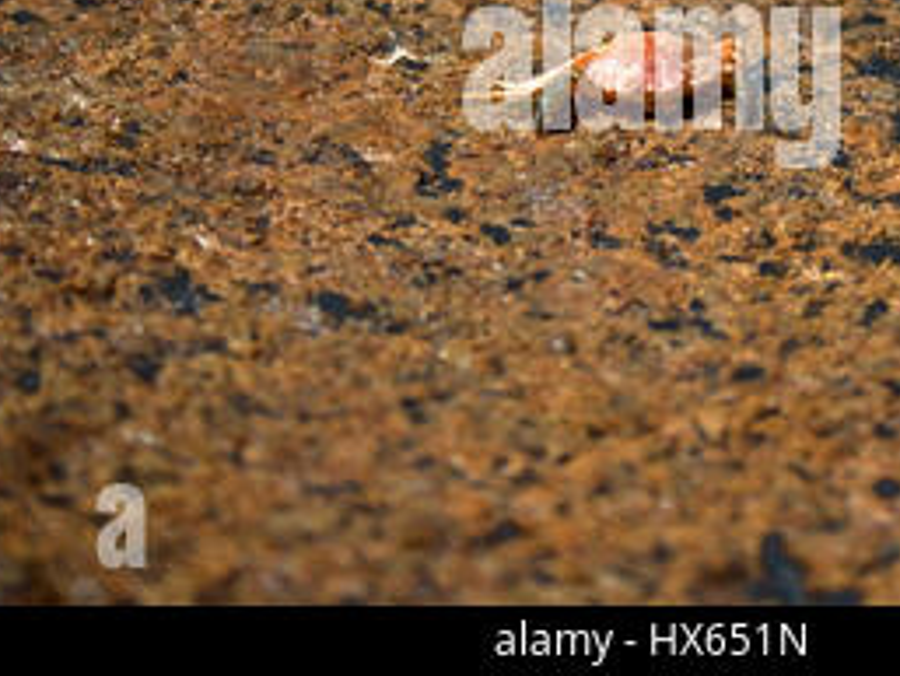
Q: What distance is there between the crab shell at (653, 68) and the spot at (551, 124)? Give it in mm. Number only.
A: 41
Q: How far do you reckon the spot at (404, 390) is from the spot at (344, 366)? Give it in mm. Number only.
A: 21
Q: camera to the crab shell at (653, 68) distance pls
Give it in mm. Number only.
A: 788
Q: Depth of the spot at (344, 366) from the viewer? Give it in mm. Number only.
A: 696
